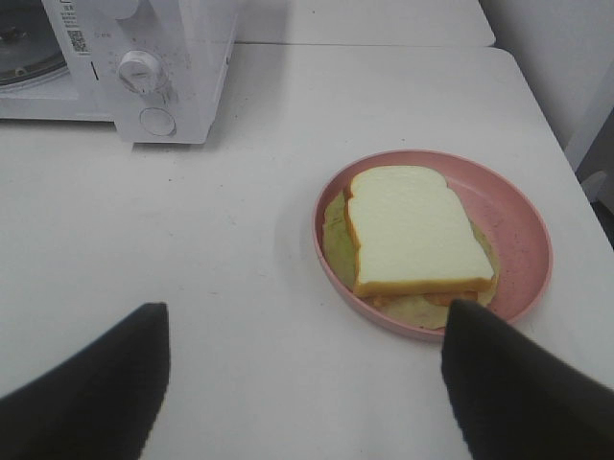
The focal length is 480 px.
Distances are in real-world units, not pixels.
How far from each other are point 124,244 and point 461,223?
1.001 feet

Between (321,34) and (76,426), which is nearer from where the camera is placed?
(76,426)

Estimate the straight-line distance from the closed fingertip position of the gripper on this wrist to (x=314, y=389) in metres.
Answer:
0.26

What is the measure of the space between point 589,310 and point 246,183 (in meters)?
0.34

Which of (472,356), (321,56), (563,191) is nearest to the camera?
(472,356)

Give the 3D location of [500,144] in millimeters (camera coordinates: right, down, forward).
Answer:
(221, -77, 549)

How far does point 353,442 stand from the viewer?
33.1 cm

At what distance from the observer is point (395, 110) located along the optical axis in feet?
1.94

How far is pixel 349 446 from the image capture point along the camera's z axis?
32.9 cm

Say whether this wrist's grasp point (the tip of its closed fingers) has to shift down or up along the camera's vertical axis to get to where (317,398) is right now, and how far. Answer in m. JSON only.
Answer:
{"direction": "down", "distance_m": 0.105}

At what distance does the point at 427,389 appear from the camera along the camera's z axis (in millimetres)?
356

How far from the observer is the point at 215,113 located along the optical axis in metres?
0.56

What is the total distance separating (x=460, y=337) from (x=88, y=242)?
41.6 cm

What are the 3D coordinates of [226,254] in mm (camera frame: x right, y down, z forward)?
(-74, 40, 442)

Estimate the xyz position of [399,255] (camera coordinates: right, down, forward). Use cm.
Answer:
(7.4, 3.5, 38.1)

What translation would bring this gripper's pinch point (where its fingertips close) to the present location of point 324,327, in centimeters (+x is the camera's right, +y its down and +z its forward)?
(1.5, 6.3, 27.0)

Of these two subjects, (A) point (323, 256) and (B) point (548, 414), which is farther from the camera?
(A) point (323, 256)

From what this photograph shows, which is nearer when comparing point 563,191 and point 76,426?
point 76,426

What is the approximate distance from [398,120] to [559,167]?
0.18 metres

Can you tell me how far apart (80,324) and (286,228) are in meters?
0.19

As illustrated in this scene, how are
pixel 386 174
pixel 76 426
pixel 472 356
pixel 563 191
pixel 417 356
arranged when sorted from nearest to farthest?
1. pixel 76 426
2. pixel 472 356
3. pixel 417 356
4. pixel 386 174
5. pixel 563 191

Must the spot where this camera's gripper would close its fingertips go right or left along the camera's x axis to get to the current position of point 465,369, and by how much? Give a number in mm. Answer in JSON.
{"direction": "right", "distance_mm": 35}

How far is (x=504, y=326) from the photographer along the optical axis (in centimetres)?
10.3

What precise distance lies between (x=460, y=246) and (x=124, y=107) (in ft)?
1.16

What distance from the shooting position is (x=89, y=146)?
1.787 ft

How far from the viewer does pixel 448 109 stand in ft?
1.95

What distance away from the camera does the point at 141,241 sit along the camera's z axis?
0.45 m
